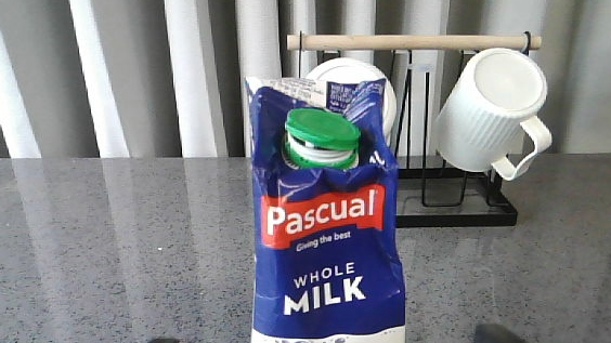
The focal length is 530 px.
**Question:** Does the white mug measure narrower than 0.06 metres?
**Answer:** no

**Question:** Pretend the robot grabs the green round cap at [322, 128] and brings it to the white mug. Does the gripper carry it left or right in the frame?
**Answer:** right

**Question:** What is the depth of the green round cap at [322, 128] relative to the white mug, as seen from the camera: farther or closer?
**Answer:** closer

